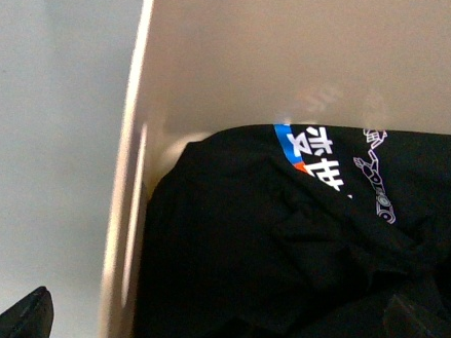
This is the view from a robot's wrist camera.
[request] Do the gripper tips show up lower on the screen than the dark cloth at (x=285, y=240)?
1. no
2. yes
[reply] 2. yes
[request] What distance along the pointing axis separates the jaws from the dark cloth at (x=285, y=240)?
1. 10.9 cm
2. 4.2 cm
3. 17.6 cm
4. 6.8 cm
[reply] 3. 17.6 cm
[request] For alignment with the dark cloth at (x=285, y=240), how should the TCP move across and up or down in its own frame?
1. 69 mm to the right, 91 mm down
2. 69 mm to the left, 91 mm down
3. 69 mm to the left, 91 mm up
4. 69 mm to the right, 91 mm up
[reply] 1. 69 mm to the right, 91 mm down
